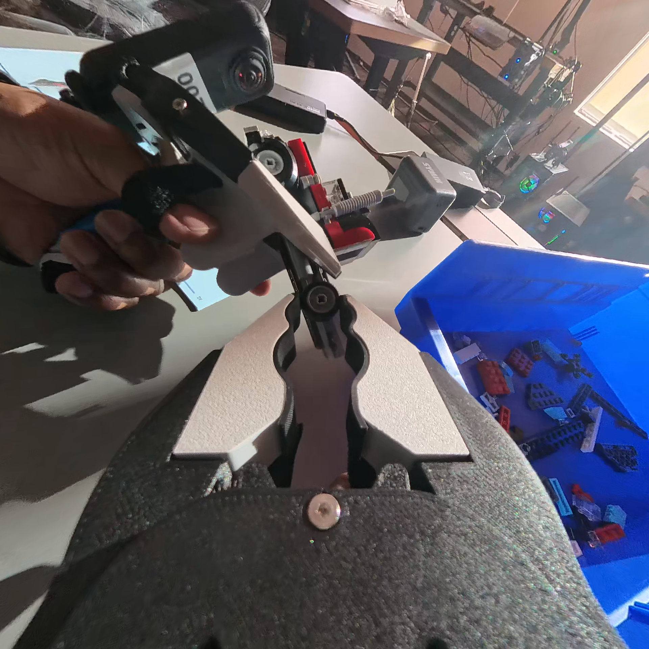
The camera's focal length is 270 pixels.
Need the farther of the surface at (234, 141) and the surface at (470, 36) from the camera. Tell me briefly.

The surface at (470, 36) lies farther out.

Is the surface at (631, 333) nearer than 60 centimetres to the camera or not? (yes/no)

yes

Could you figure out which of the surface at (267, 227) and the surface at (579, 438) is farther away? Tell me briefly.

The surface at (579, 438).

